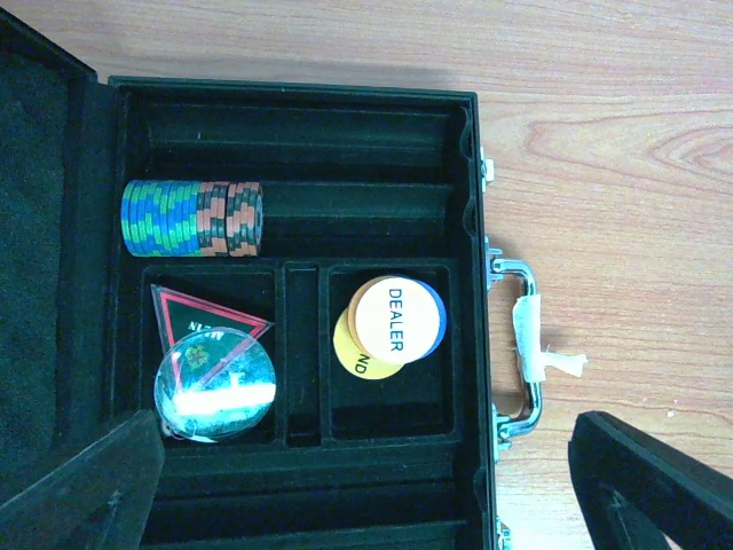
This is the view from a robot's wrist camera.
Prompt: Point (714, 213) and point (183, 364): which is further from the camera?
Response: point (714, 213)

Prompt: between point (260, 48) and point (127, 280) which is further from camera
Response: point (260, 48)

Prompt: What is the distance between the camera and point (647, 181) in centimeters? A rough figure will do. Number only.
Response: 31

